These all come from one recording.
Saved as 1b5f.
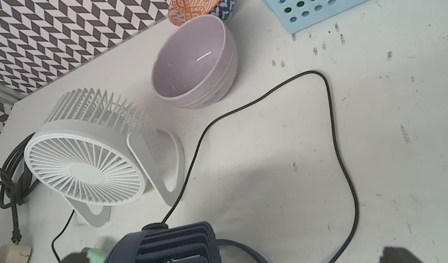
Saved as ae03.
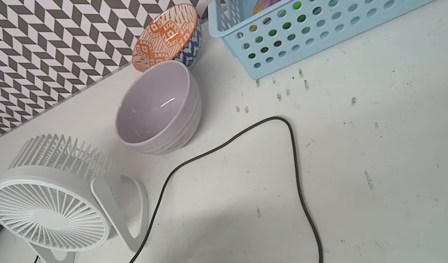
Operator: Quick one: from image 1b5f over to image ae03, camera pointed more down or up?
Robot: up
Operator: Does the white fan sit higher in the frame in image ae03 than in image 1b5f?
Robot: no
